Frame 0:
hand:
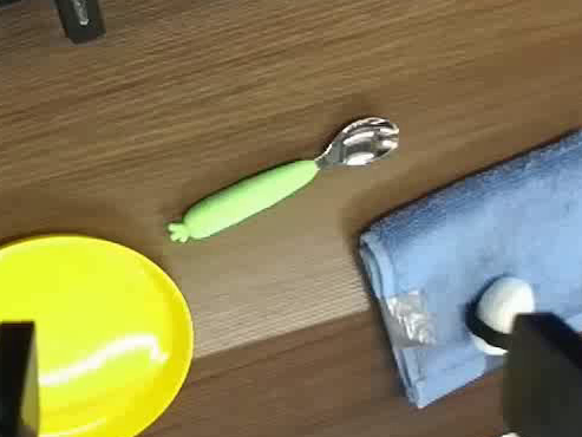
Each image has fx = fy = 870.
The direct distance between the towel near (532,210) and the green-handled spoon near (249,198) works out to 8 inches.
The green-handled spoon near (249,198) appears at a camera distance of 21 inches.
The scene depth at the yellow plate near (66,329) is 22 inches.
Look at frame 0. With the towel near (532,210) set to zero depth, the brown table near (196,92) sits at -4 inches.
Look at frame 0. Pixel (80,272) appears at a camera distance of 21 inches.
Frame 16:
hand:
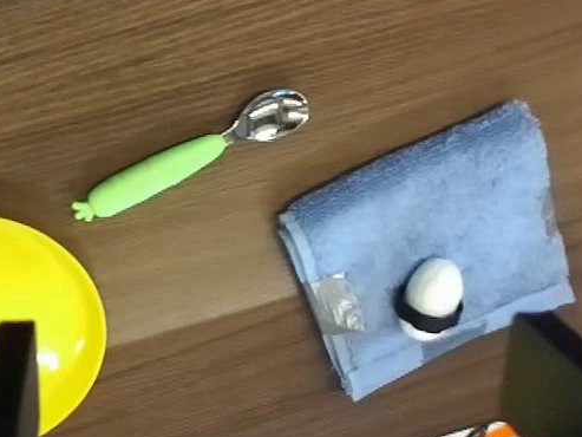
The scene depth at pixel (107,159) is 20 inches.
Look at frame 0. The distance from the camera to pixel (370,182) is 23 inches.
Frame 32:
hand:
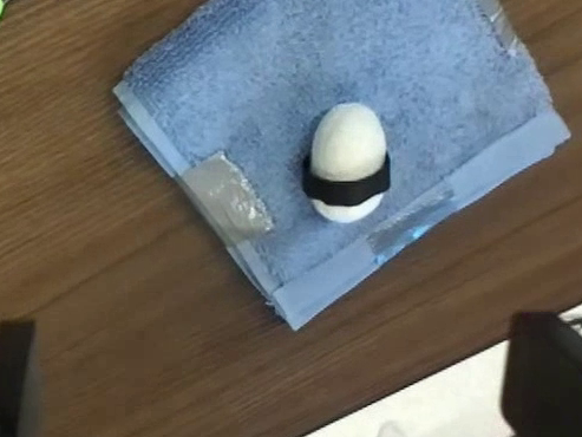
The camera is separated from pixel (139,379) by 19 inches.
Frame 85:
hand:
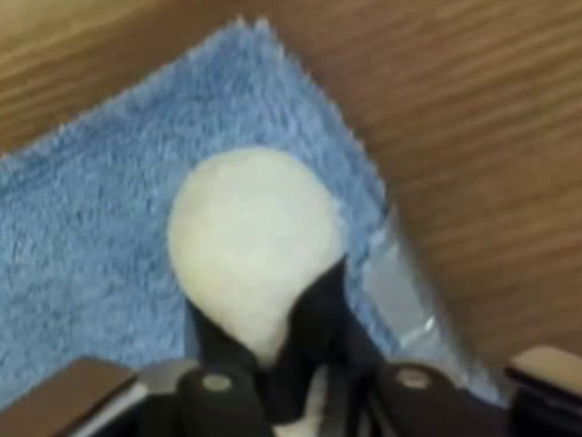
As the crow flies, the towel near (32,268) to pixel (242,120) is 3 inches.
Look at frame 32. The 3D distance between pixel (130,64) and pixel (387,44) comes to 5 inches.
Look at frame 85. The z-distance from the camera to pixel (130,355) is 9 inches.
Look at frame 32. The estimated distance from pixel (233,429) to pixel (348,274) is 5 inches.
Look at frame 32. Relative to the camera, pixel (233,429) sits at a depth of 20 inches.
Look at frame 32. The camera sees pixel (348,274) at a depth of 19 inches.
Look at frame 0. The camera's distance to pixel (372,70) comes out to 21 inches.
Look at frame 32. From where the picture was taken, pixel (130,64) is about 16 inches away.
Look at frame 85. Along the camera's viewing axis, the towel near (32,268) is 9 inches out.
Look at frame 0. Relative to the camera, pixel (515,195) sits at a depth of 24 inches.
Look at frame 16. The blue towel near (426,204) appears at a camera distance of 23 inches.
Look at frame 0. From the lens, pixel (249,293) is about 24 inches away.
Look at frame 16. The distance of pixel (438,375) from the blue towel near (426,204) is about 7 inches.
